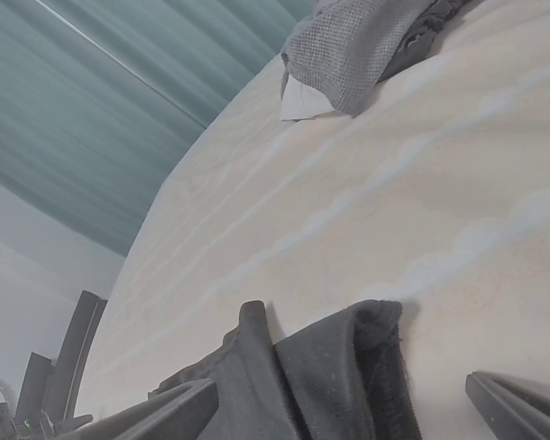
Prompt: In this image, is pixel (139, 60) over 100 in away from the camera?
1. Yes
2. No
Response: 2

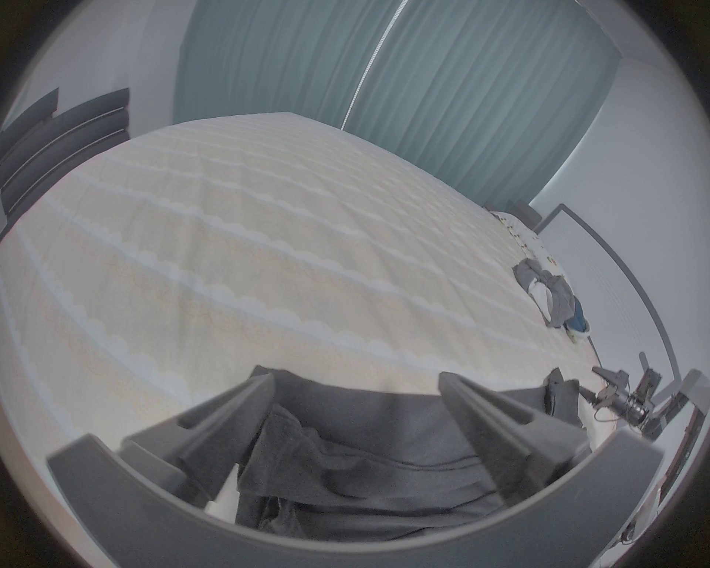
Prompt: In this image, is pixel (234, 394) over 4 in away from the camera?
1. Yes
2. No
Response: 2

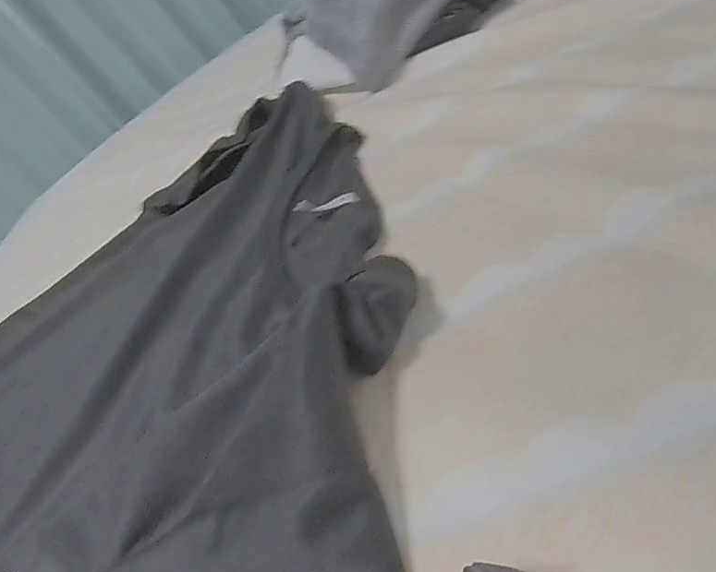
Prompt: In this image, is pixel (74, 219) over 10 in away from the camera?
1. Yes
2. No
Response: 1

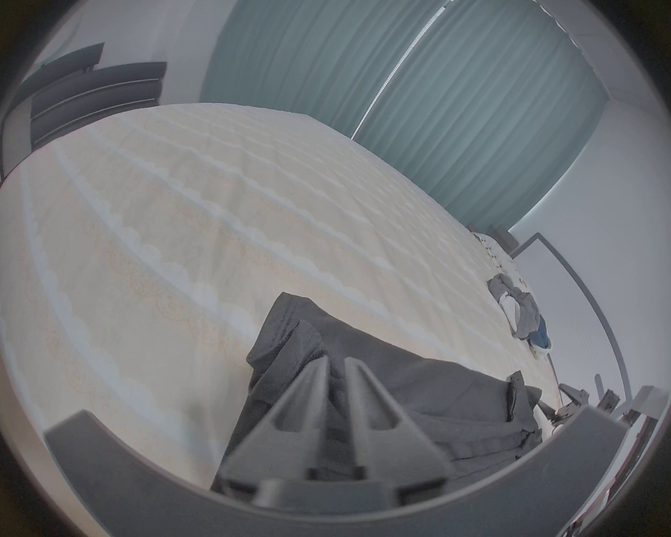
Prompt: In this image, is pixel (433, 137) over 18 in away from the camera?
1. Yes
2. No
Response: 1

